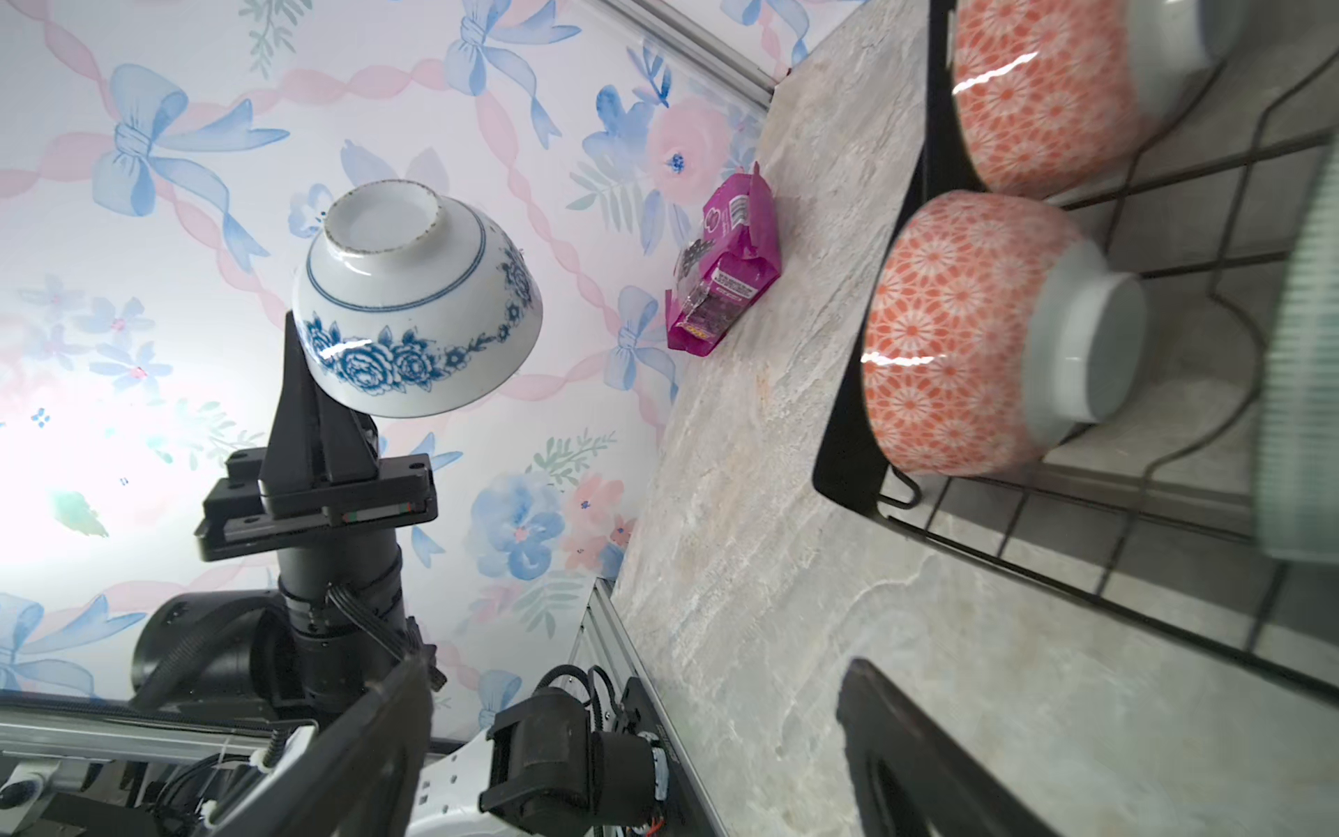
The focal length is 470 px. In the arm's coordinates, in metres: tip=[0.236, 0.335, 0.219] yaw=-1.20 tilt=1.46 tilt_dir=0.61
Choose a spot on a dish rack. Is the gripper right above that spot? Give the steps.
Dish rack: pixel (1164, 510)
Spot straight below the gripper: (1198, 811)
Error right in the picture ≈ 0.051 m, ignoring height (the point only appears left of the landing spot because of the viewpoint)
Error up in the picture ≈ 0.077 m
Picture right, in the arm's axes = (cos(yaw), sin(yaw)) = (cos(-1.20), sin(-1.20)) = (0.362, -0.932)
Picture up, in the arm's axes = (-sin(yaw), cos(yaw)) = (0.932, 0.362)
Move = error right × picture right + error up × picture up = 0.051 × (0.362, -0.932) + 0.077 × (0.932, 0.362) = (0.090, -0.020) m
Goal = tip + move = (0.236, 0.335) + (0.090, -0.020) = (0.326, 0.315) m
Length of the move = √(0.090² + (-0.020)²) = 0.092 m
Lined up (within 0.02 m)? 0.092 ≥ 0.02, so no
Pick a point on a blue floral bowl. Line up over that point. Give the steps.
Blue floral bowl: pixel (415, 294)
Spot straight below the gripper: (1198, 811)
Error right in the picture ≈ -0.035 m
Error up in the picture ≈ 0.139 m
Picture right, in the arm's axes = (cos(yaw), sin(yaw)) = (cos(-1.20), sin(-1.20)) = (0.362, -0.932)
Picture up, in the arm's axes = (-sin(yaw), cos(yaw)) = (0.932, 0.362)
Move = error right × picture right + error up × picture up = -0.035 × (0.362, -0.932) + 0.139 × (0.932, 0.362) = (0.117, 0.083) m
Goal = tip + move = (0.236, 0.335) + (0.117, 0.083) = (0.353, 0.418) m
Length of the move = √(0.117² + 0.083²) = 0.143 m
Lined up before the move (within 0.02 m)? 0.143 ≥ 0.02, so no
